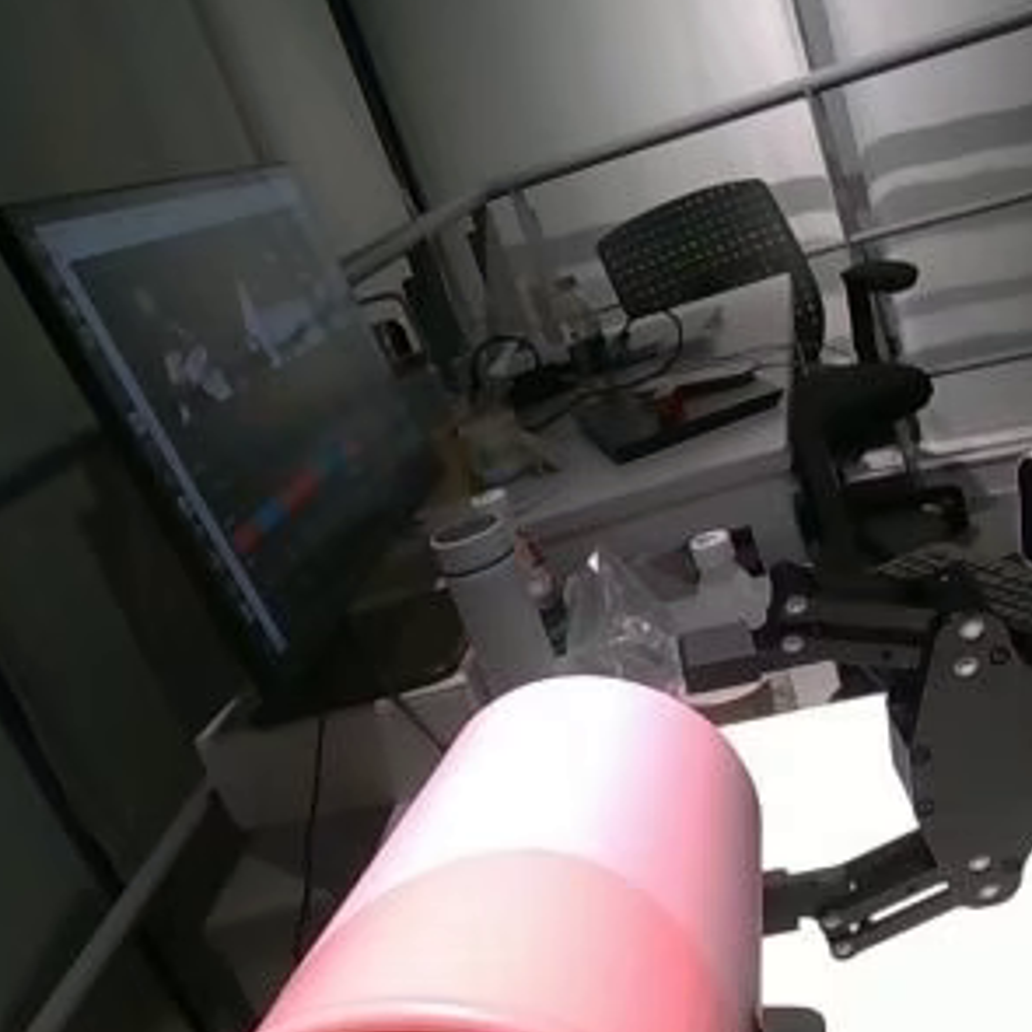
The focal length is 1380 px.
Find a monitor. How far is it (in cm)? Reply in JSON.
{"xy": [197, 306], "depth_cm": 108.5}
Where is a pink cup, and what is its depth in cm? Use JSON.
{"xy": [529, 988], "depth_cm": 13.2}
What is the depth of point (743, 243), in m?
3.019
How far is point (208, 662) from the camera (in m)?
1.318
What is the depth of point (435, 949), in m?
0.140
